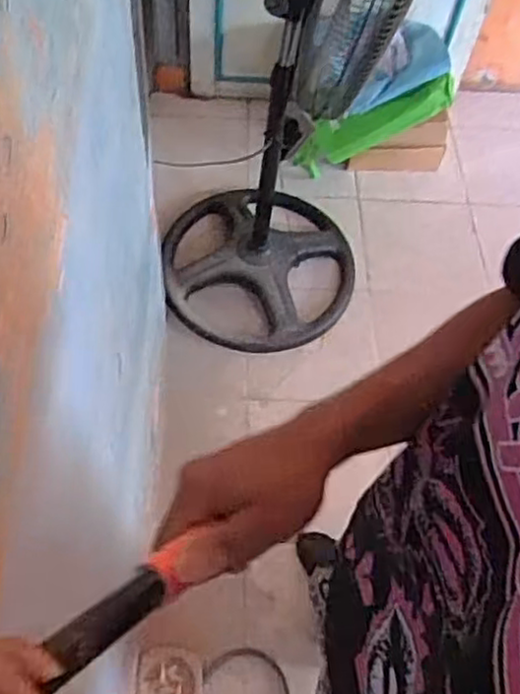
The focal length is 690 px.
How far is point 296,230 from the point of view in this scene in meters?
1.785

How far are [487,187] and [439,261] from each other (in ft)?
0.984

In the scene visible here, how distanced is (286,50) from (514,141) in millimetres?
1025

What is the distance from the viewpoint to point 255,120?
2.068 meters

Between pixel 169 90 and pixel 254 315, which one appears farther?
pixel 169 90

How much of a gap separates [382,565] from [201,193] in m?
1.454

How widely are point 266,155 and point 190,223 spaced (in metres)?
0.440

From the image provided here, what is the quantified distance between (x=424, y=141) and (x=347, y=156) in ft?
0.895

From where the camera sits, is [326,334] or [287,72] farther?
[326,334]

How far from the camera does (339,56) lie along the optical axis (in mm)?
1231

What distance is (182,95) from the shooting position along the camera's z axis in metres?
2.023

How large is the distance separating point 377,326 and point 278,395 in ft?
0.988

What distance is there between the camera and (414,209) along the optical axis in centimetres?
186.1

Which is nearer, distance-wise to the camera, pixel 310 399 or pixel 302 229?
pixel 310 399

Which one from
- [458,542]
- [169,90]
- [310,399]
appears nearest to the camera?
[458,542]

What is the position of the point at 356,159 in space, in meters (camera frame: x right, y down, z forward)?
(0.266, -0.519, 1.883)

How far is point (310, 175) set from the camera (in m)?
1.883

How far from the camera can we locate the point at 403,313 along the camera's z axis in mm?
1691

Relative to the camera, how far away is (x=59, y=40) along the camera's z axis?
1.662ft

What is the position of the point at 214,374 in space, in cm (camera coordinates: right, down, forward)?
(-10.4, 5.7, 158.2)

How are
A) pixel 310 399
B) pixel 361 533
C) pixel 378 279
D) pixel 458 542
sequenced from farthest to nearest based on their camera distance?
pixel 378 279
pixel 310 399
pixel 361 533
pixel 458 542

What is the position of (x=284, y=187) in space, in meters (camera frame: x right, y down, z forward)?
(0.067, -0.440, 1.881)

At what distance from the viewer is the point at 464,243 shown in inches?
70.28
